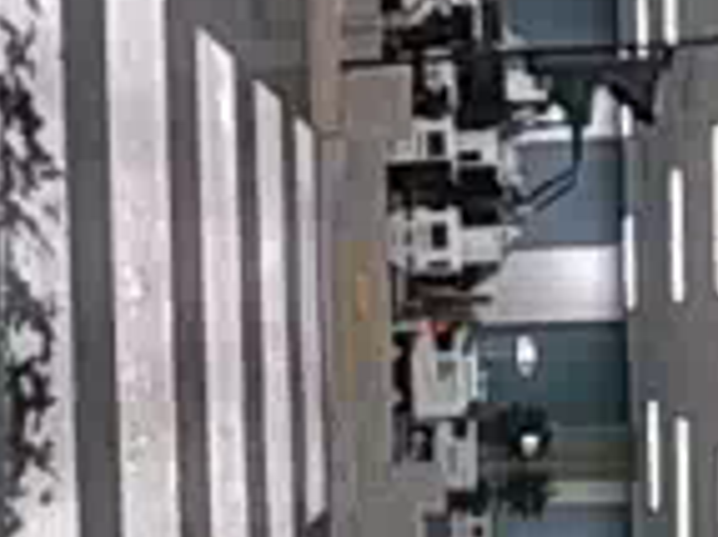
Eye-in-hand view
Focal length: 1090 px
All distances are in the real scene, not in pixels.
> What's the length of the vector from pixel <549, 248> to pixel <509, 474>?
2.98 m.
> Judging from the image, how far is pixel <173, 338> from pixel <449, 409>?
6.01 m.
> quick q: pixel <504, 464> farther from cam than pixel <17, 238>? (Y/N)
Y.
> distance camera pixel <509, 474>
14.47 m.
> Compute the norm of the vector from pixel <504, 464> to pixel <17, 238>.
12.50 m.
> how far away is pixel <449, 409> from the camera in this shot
9.45 m.
